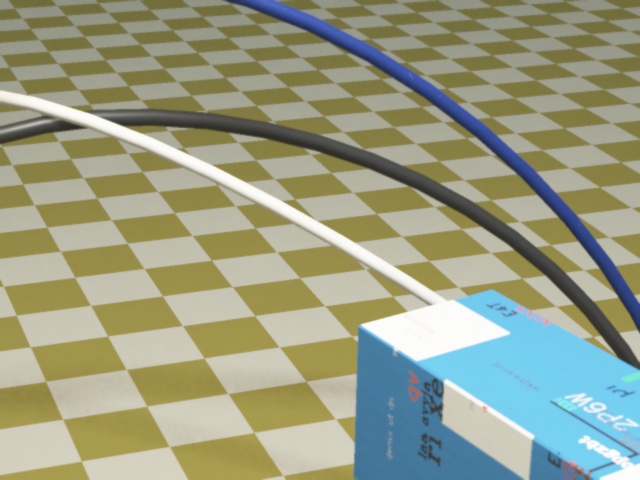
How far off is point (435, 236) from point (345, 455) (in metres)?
0.338

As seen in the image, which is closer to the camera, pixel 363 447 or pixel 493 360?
pixel 493 360

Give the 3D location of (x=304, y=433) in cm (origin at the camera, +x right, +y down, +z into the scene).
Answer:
(-0.9, 11.1, 87.8)

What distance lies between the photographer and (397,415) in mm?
548

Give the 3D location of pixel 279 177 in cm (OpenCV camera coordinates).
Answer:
(-3.4, -5.2, 127.8)

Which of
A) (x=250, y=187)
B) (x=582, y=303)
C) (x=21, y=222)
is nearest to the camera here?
(x=250, y=187)

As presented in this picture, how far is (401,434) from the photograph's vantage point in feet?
1.800

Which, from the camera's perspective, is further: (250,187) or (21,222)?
(21,222)

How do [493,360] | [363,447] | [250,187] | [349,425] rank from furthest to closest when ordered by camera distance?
[349,425] > [250,187] > [363,447] > [493,360]

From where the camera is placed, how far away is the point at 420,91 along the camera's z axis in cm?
65.3

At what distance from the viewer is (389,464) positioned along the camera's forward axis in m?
0.559

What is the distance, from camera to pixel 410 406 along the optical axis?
0.540 meters

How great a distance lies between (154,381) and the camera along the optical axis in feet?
3.064

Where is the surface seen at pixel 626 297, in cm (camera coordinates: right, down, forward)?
(14.3, 2.7, 71.3)

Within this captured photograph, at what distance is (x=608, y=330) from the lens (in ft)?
2.488

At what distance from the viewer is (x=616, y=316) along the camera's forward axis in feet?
3.392

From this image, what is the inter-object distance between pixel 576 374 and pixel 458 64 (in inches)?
43.87

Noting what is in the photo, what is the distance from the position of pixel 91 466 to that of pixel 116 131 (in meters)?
0.250

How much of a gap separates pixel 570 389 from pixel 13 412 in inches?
18.30

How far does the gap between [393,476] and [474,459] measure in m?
0.053

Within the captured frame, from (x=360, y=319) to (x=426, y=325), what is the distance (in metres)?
0.463

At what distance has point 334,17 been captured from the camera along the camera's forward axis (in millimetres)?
1793

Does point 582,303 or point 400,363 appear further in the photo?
point 582,303
